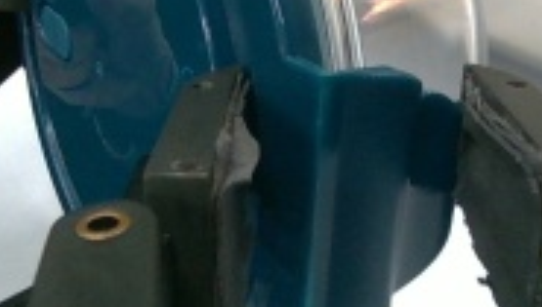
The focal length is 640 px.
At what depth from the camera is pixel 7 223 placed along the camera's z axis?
0.44 metres

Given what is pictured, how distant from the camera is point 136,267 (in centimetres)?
6.3

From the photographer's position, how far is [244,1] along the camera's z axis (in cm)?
9.3

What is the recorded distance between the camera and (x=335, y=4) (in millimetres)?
93

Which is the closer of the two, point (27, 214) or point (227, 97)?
point (227, 97)

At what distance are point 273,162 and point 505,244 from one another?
34 mm

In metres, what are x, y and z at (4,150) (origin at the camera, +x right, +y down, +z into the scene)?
(-0.198, -0.003, 0.484)

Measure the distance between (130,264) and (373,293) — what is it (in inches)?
1.87

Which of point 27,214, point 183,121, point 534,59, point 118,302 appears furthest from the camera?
point 27,214

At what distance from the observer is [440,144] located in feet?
0.32

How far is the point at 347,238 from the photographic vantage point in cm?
9.4

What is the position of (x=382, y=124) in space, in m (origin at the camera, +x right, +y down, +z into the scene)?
(0.016, -0.004, 0.088)

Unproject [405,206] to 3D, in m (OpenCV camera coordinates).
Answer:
(0.021, 0.008, 0.099)

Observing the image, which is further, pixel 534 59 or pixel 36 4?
pixel 534 59

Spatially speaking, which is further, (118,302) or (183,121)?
(183,121)

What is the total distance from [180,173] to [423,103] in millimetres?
41

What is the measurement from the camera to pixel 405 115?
89 millimetres

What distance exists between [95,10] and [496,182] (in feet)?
0.39

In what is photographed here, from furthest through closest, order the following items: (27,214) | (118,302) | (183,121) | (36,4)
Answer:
1. (27,214)
2. (36,4)
3. (183,121)
4. (118,302)

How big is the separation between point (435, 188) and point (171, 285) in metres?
0.05

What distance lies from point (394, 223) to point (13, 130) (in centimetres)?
45.2

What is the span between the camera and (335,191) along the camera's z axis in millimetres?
90

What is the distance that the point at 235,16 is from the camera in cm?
9.6
